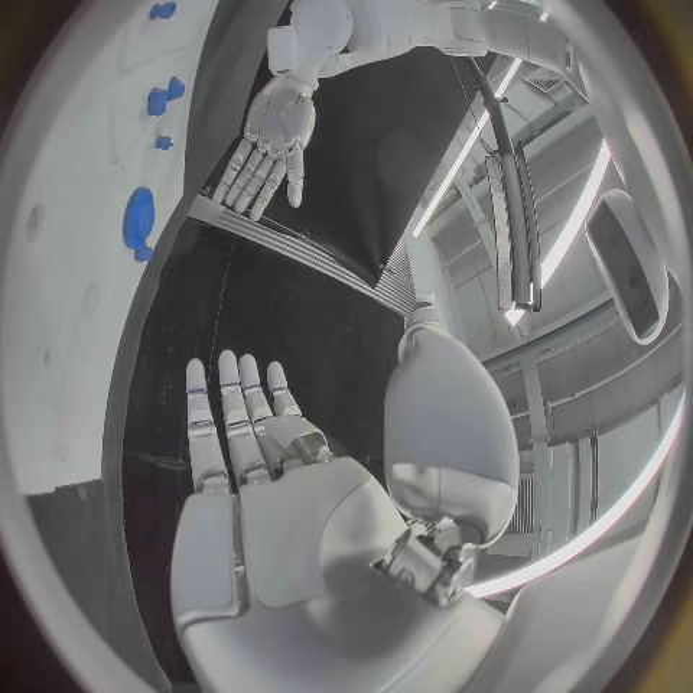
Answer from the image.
The surface at x=352, y=186 sits 83.5 centimetres from the camera.
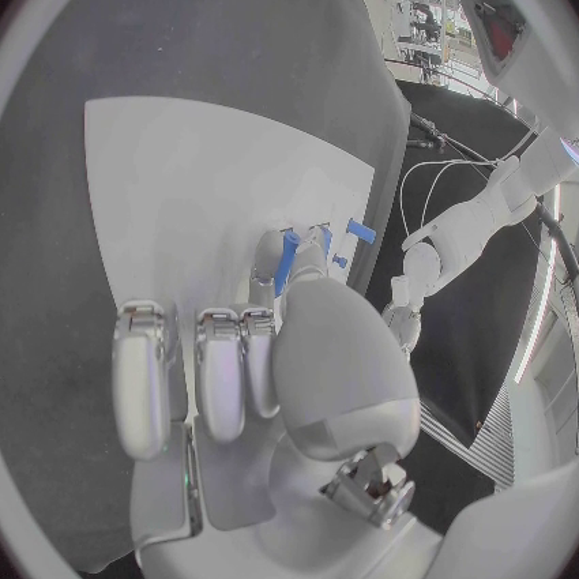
The surface at x=429, y=270 sits 31.7 centimetres from the camera.
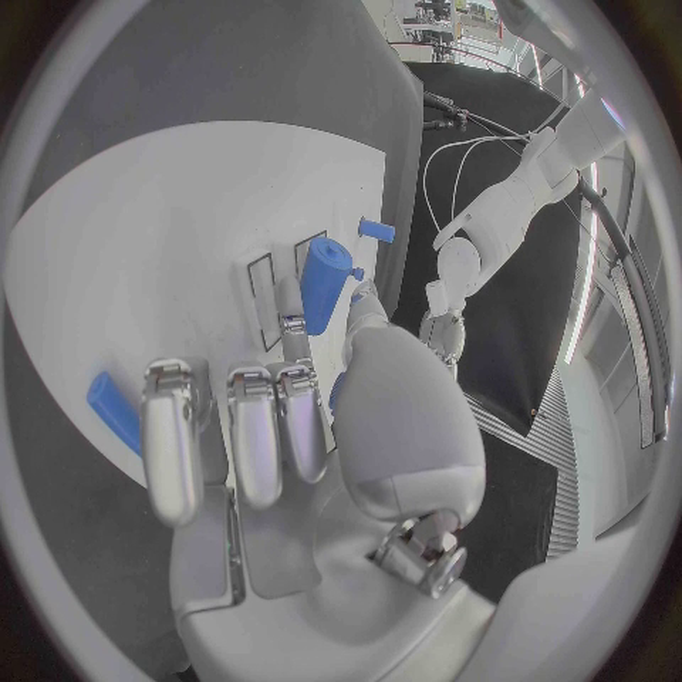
The surface at x=181, y=309 sits 8.2 centimetres from the camera.
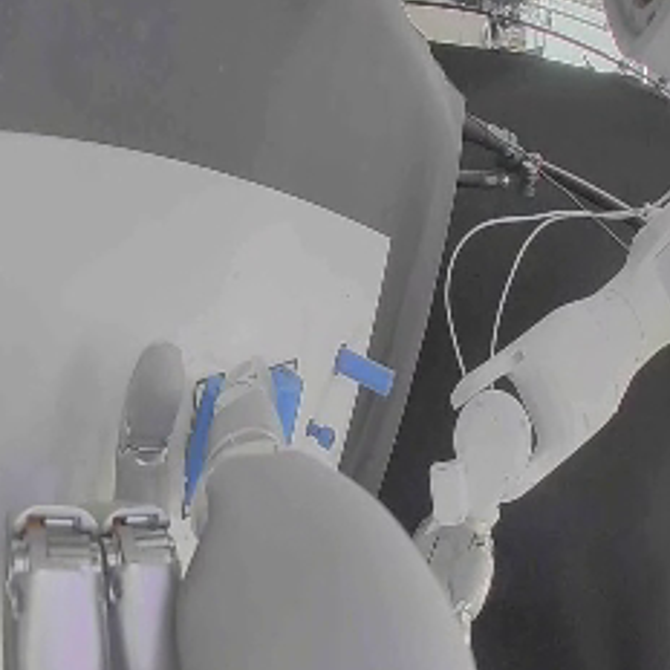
The surface at x=388, y=420 sits 66.1 centimetres from the camera.
